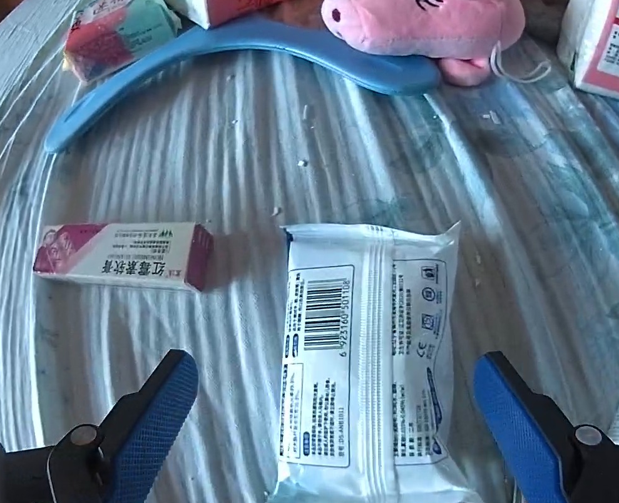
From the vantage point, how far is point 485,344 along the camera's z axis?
0.131 m

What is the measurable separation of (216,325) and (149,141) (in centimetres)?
11.7

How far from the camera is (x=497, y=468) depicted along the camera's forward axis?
113mm

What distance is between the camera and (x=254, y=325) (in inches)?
5.83

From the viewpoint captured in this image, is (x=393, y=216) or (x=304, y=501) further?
(x=393, y=216)

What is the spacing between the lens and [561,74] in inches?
6.86

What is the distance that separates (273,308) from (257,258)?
0.075ft

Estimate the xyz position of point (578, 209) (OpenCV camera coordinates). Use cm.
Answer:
(12.2, -1.8, 14.4)

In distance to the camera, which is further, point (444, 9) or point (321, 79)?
point (321, 79)

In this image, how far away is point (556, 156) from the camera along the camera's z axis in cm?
15.5

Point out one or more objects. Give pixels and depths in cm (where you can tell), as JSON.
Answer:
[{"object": "long pink-and-white box", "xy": [124, 256], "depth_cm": 15.3}, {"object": "white wipes pack", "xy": [372, 371]}]

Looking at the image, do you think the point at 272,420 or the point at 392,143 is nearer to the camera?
the point at 272,420

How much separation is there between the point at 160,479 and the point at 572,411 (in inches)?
6.42

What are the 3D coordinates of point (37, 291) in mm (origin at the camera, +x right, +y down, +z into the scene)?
(-142, 22, 164)

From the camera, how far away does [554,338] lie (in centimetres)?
12.5

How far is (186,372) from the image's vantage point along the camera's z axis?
4.14 inches

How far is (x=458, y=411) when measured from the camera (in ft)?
0.407
